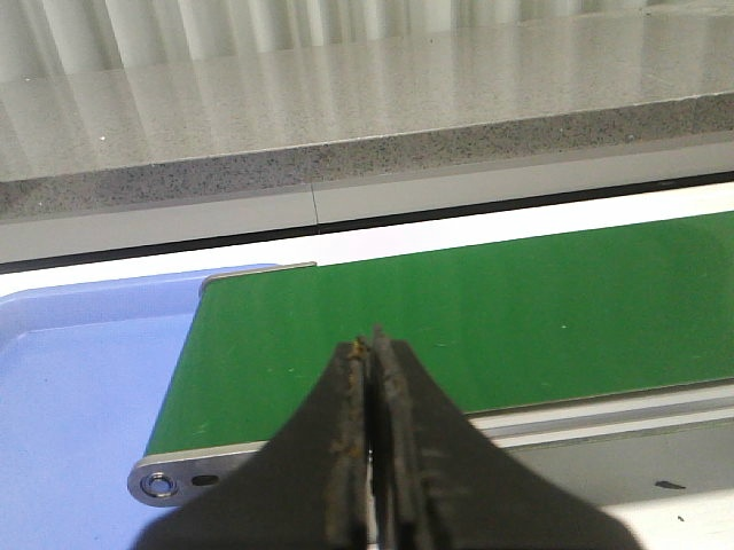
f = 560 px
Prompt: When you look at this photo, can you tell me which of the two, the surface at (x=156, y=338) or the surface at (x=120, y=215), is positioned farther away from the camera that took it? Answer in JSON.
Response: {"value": "surface at (x=120, y=215)"}

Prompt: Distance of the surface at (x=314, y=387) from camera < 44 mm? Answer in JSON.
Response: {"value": false}

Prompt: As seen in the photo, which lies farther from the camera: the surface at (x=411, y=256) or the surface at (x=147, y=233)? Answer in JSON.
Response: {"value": "surface at (x=147, y=233)"}

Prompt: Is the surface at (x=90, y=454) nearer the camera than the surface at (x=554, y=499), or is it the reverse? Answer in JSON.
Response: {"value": "surface at (x=554, y=499)"}

